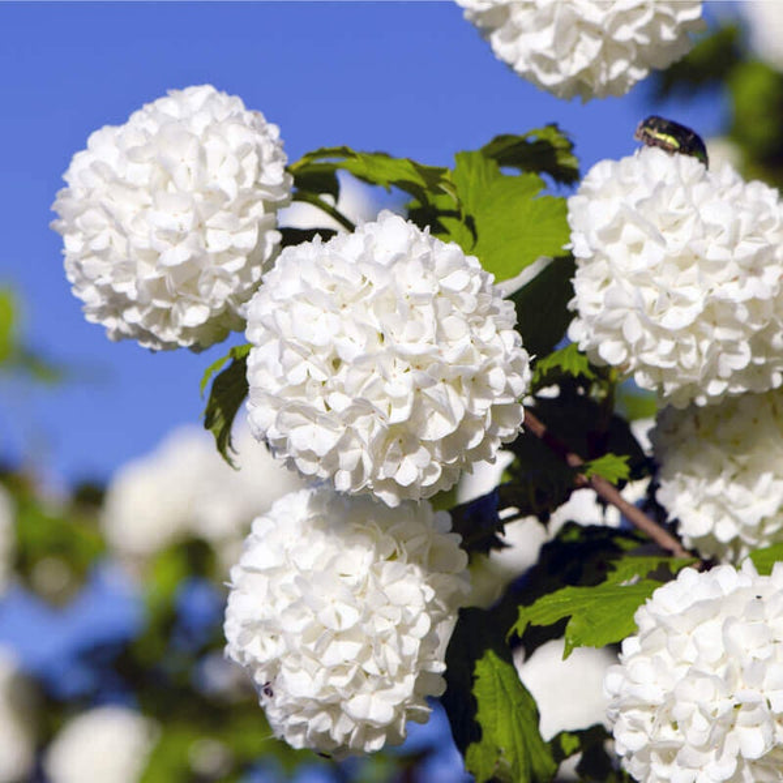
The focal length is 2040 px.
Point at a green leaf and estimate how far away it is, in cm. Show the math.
Pixel: (600, 603)
Edge pixels: (512, 633), (694, 560)
Size in pixels = √((694 - 512)² + (633 - 560)²) = 196 px
Actual size ≈ 4.7 cm
Distance from the camera = focal length · actual size / size in pixels = 2040 · 4.7 / 196 = 48.9 cm
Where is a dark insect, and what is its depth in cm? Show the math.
Pixel: (671, 137)
Edge pixels: (638, 125), (706, 152)
Size in pixels = √((706 - 638)² + (152 - 125)²) = 73 px
Actual size ≈ 1.9 cm
Distance from the camera = focal length · actual size / size in pixels = 2040 · 1.9 / 73 = 53.1 cm
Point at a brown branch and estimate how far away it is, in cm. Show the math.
Pixel: (607, 490)
Edge pixels: (525, 418), (689, 556)
Size in pixels = √((689 - 525)² + (556 - 418)²) = 214 px
Actual size ≈ 5.6 cm
Distance from the camera = focal length · actual size / size in pixels = 2040 · 5.6 / 214 = 53.4 cm
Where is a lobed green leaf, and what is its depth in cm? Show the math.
Pixel: (226, 397)
Edge pixels: (223, 458), (232, 347)
Size in pixels = √((232 - 223)² + (458 - 347)²) = 111 px
Actual size ≈ 2.9 cm
Distance from the camera = focal length · actual size / size in pixels = 2040 · 2.9 / 111 = 53.3 cm
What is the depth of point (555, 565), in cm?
55.2
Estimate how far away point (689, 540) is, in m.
0.540
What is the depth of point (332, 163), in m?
0.533
